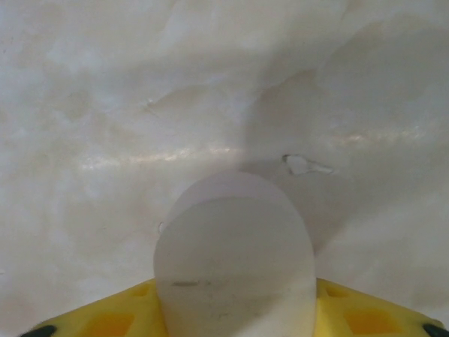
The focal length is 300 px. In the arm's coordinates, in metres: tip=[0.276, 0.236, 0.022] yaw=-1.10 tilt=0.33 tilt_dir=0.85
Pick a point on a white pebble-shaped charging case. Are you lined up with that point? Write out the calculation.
White pebble-shaped charging case: at (234, 278)
Where the gripper would land: (236, 294)
Offset right in the image ~ 0.001 m
Offset up in the image ~ 0.013 m
Image right, in the arm's axes = (cos(yaw), sin(yaw)) = (cos(-1.10), sin(-1.10)) = (0.454, -0.891)
Image up, in the arm's axes = (-sin(yaw), cos(yaw)) = (0.891, 0.454)
Move = offset right * image right + offset up * image up = 0.001 * (0.454, -0.891) + 0.013 * (0.891, 0.454) = (0.012, 0.005) m
Target = tip + move = (0.276, 0.236) + (0.012, 0.005) = (0.288, 0.241) m
Distance to move = sqrt(0.012**2 + 0.005**2) = 0.013 m
Lined up (within 0.02 m)? 0.013 < 0.02, so yes
